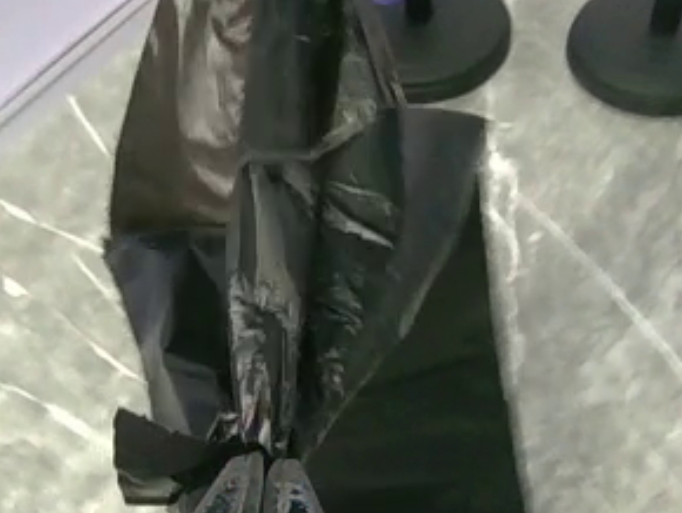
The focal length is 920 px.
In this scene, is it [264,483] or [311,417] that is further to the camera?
[311,417]

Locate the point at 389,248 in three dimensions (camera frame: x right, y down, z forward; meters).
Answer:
(0.009, -0.001, 0.181)

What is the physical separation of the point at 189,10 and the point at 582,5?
459 millimetres

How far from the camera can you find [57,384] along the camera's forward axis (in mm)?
497

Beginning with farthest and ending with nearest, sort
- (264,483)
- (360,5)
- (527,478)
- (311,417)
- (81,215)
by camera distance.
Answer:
1. (81,215)
2. (527,478)
3. (360,5)
4. (311,417)
5. (264,483)

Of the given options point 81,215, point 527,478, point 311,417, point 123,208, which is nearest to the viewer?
point 311,417

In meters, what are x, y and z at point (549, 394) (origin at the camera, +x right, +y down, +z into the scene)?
(0.104, 0.070, 0.462)

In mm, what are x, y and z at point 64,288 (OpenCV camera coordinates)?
(-162, 19, 536)

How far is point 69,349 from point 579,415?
278 mm

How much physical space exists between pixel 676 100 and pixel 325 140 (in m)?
0.424

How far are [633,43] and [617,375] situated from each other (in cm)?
22.2

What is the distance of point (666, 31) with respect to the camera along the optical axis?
57.5 cm

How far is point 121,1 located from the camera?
699mm

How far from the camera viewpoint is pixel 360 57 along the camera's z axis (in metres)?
0.193

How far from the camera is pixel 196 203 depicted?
20.4cm

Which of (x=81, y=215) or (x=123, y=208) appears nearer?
(x=123, y=208)

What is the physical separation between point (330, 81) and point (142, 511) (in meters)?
0.321

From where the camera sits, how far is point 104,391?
1.612 ft

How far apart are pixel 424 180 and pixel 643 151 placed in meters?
0.394

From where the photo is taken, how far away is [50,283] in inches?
21.25

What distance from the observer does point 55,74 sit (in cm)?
65.6

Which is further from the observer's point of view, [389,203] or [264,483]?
[389,203]

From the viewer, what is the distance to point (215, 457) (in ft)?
0.514
